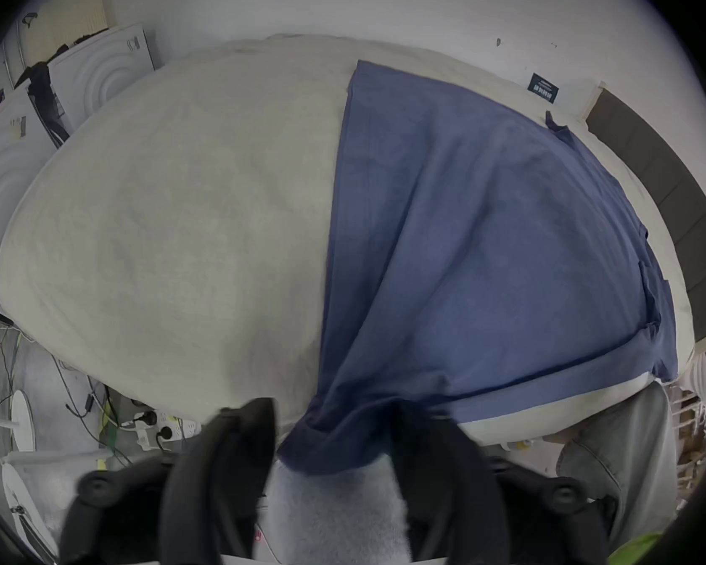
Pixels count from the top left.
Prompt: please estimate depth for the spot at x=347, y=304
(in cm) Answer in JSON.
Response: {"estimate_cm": 12.0}

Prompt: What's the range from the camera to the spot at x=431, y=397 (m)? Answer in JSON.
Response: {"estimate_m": 0.139}

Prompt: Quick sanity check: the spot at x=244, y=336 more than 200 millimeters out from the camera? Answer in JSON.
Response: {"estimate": false}

